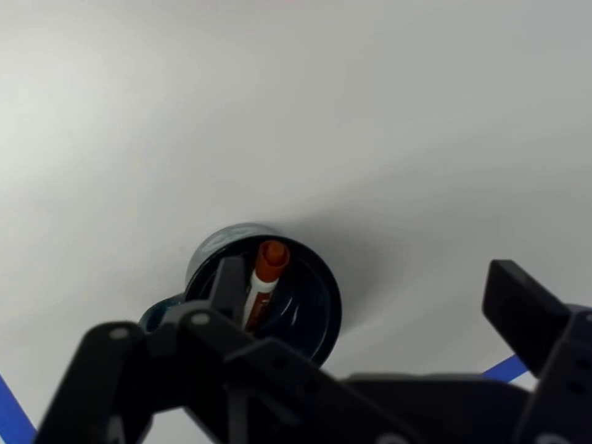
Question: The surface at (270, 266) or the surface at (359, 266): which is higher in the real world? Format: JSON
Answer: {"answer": "surface at (270, 266)"}

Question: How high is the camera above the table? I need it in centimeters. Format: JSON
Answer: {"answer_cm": 35.7}

